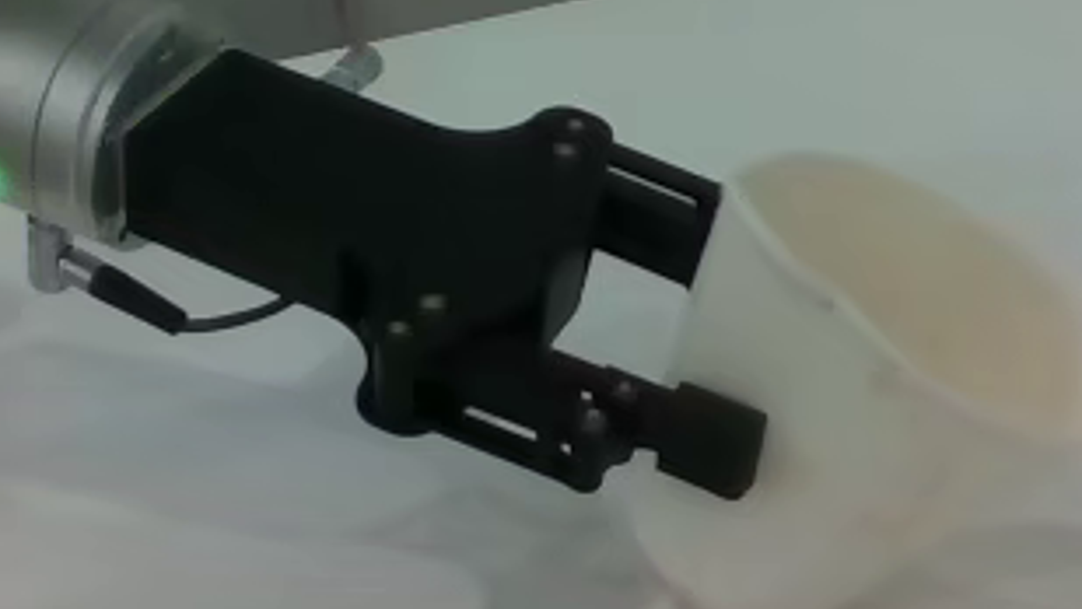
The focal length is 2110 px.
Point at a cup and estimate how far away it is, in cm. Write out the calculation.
Pixel: (908, 369)
Edges: (715, 217), (934, 538)
Apparent size = sqrt((934 - 715)^2 + (538 - 217)^2) = 389 px
Physical size ≈ 7.3 cm
Distance = focal length * physical size / apparent size = 2110 * 7.3 / 389 = 39.6 cm
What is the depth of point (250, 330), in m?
0.59
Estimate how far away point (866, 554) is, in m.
0.41
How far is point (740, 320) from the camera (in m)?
0.40
